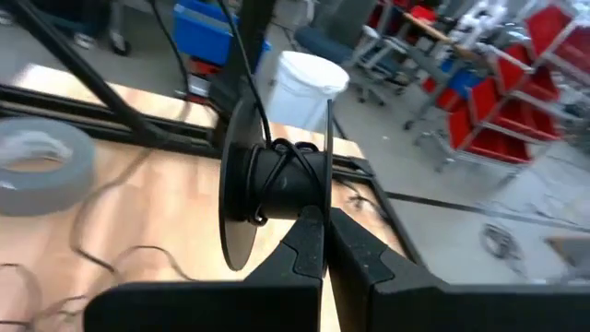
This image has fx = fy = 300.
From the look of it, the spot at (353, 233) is 3.2 inches from the camera.
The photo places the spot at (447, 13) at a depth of 154.6 inches.
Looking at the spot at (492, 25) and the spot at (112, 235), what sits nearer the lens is the spot at (112, 235).
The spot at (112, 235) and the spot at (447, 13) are 185.4 inches apart.
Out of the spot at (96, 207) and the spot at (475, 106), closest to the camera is the spot at (96, 207).
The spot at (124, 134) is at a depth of 20.1 inches.
